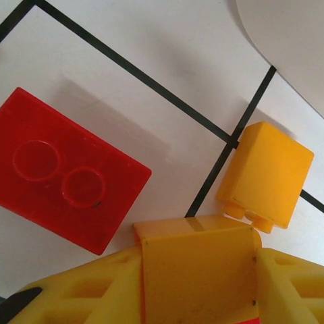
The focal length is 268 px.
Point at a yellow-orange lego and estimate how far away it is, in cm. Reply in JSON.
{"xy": [196, 233], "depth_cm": 8.7}
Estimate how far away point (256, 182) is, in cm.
11.3
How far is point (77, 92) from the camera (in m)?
0.106
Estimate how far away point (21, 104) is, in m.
0.081
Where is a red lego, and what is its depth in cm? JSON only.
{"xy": [61, 169], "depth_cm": 8.3}
